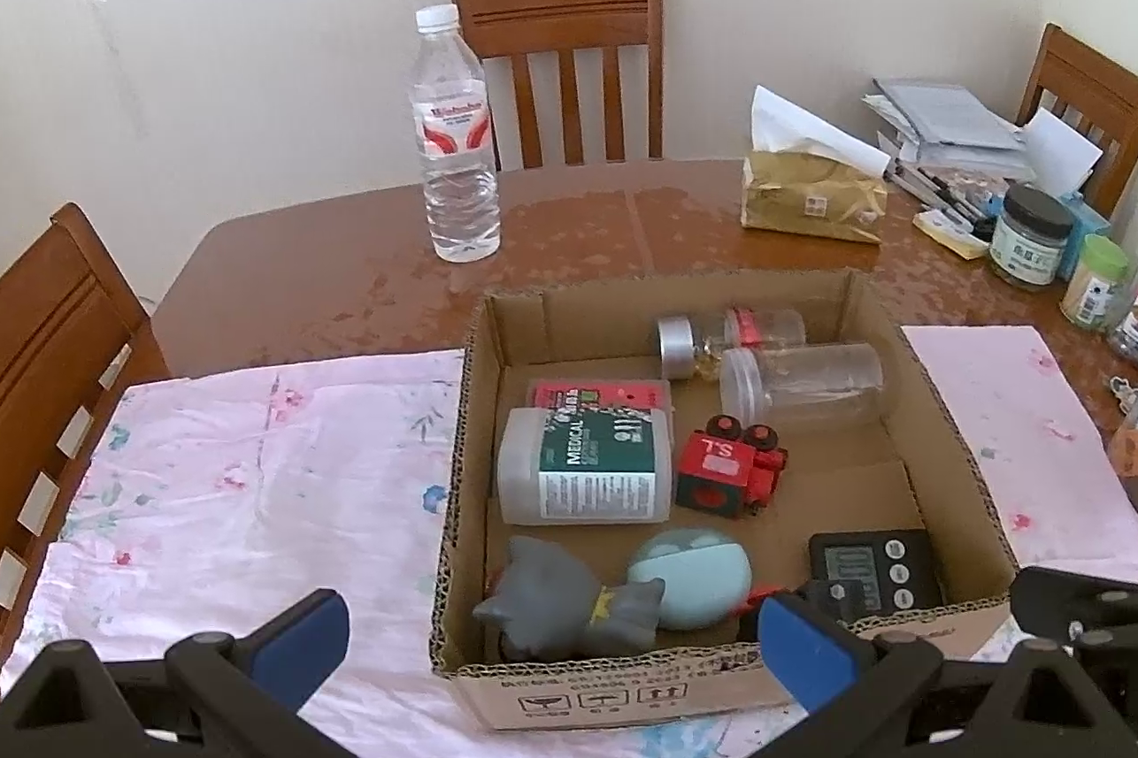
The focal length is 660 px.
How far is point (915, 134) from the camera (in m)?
0.969
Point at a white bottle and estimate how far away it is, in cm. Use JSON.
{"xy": [451, 116], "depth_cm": 45.2}
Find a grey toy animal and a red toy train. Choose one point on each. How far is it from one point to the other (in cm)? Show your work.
Grey toy animal: at (549, 607), depth ≈ 25.7 cm
Red toy train: at (726, 471), depth ≈ 32.0 cm
Gap across the image ≈ 10.1 cm
Depth gap = 32.0 - 25.7 = 6.3 cm
Total distance = √(gap across the image² + depth gap²) = √(10.1² + 6.3²) = 11.9 cm
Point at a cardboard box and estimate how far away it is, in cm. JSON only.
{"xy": [908, 471], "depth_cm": 33.9}
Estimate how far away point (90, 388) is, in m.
0.519
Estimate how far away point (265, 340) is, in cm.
50.7
